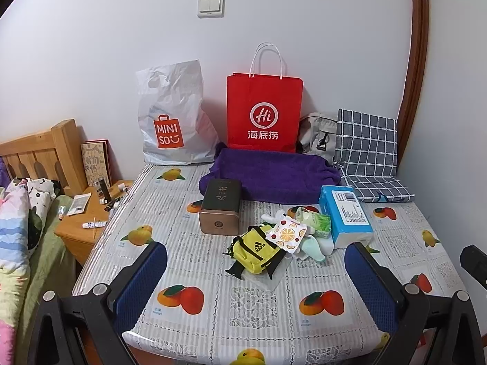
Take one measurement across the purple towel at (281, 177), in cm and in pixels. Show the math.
Physical size ≈ 37.4 cm
Edge pixels: (208, 171), (340, 183)
Apparent size = √((340 − 208)² + (183 − 171)²) = 133 px
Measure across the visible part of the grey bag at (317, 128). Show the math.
Physical size ≈ 14.3 cm
Edge pixels: (316, 155), (319, 112)
Apparent size = √((319 − 316)² + (155 − 112)²) = 43 px
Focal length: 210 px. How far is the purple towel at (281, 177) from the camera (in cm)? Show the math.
Depth = focal length × physical size / apparent size = 210 × 37.4 / 133 = 59.1 cm
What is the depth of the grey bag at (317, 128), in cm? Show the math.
Depth = focal length × physical size / apparent size = 210 × 14.3 / 43 = 69.8 cm
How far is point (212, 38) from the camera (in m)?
0.584
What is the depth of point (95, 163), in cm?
75.8
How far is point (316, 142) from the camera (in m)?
0.690
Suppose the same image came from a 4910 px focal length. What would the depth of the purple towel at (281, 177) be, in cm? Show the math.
Depth = focal length × physical size / apparent size = 4910 × 37.4 / 133 = 1380.7 cm
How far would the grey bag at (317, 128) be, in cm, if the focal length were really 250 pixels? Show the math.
Depth = focal length × physical size / apparent size = 250 × 14.3 / 43 = 83.1 cm
